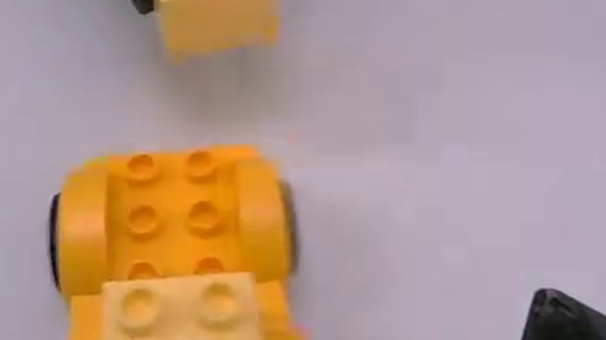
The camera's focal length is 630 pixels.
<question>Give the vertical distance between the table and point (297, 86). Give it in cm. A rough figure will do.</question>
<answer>0 cm</answer>
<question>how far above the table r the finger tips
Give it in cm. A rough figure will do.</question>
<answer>7 cm</answer>
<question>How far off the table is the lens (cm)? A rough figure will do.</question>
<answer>16 cm</answer>
